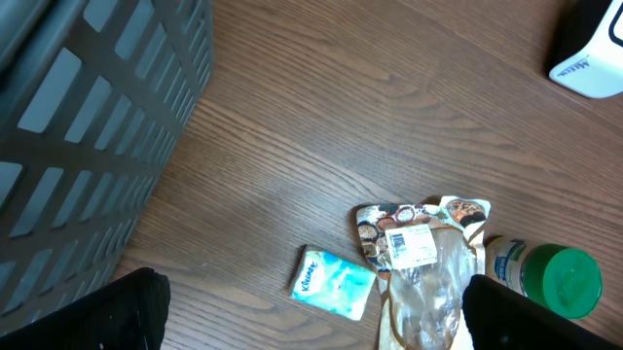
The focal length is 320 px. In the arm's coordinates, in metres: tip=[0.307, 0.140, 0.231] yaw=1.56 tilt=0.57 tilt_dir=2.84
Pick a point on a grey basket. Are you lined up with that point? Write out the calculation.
Grey basket: at (107, 67)
Spot straight below the gripper: (270, 226)
Error right in the picture ≈ -0.072 m
Error up in the picture ≈ 0.075 m
Picture right, in the arm's axes = (cos(yaw), sin(yaw)) = (cos(1.56), sin(1.56)) = (0.011, 1.000)
Picture up, in the arm's axes = (-sin(yaw), cos(yaw)) = (-1.000, 0.011)
Move = error right * picture right + error up * picture up = -0.072 * (0.011, 1.000) + 0.075 * (-1.000, 0.011) = (-0.076, -0.071) m
New position = tip + move = (0.307, 0.140) + (-0.076, -0.071) = (0.231, 0.069) m
Length of the move = sqrt((-0.076)^2 + (-0.071)^2) = 0.104 m
Lined up (within 0.02 m)? 0.104 >= 0.02, so no
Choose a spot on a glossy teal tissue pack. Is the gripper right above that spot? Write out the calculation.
Glossy teal tissue pack: at (332, 282)
Spot straight below the gripper: (270, 226)
Error right in the picture ≈ 0.060 m
Error up in the picture ≈ -0.051 m
Picture right, in the arm's axes = (cos(yaw), sin(yaw)) = (cos(1.56), sin(1.56)) = (0.011, 1.000)
Picture up, in the arm's axes = (-sin(yaw), cos(yaw)) = (-1.000, 0.011)
Move = error right * picture right + error up * picture up = 0.060 * (0.011, 1.000) + (-0.051) * (-1.000, 0.011) = (0.052, 0.059) m
New position = tip + move = (0.307, 0.140) + (0.052, 0.059) = (0.359, 0.199) m
Length of the move = sqrt(0.052^2 + 0.059^2) = 0.079 m
Lined up (within 0.02 m)? 0.079 >= 0.02, so no
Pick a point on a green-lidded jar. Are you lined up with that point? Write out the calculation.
Green-lidded jar: at (550, 271)
Spot straight below the gripper: (270, 226)
Error right in the picture ≈ 0.252 m
Error up in the picture ≈ -0.035 m
Picture right, in the arm's axes = (cos(yaw), sin(yaw)) = (cos(1.56), sin(1.56)) = (0.011, 1.000)
Picture up, in the arm's axes = (-sin(yaw), cos(yaw)) = (-1.000, 0.011)
Move = error right * picture right + error up * picture up = 0.252 * (0.011, 1.000) + (-0.035) * (-1.000, 0.011) = (0.038, 0.252) m
New position = tip + move = (0.307, 0.140) + (0.038, 0.252) = (0.345, 0.392) m
Length of the move = sqrt(0.038^2 + 0.252^2) = 0.255 m
Lined up (within 0.02 m)? 0.255 >= 0.02, so no
